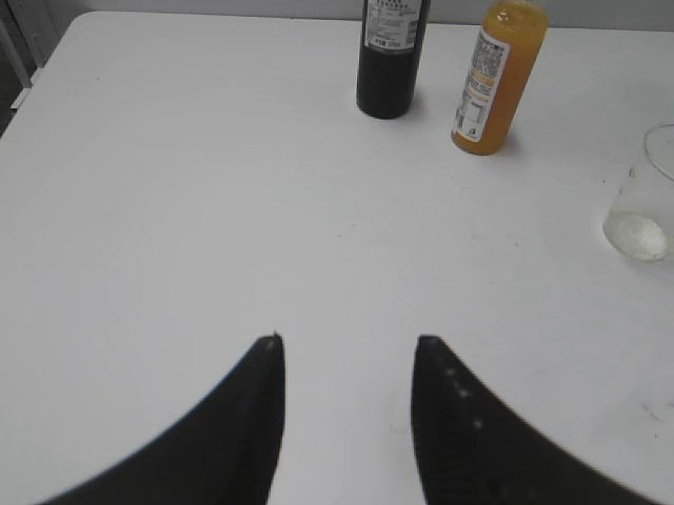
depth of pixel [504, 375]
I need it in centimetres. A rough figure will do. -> 37 centimetres
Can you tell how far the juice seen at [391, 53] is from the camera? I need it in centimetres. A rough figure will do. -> 49 centimetres
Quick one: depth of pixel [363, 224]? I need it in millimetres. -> 453 millimetres
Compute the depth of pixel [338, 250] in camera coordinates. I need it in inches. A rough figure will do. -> 17 inches
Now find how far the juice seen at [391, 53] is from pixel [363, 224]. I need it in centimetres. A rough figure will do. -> 17 centimetres
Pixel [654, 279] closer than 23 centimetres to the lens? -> no
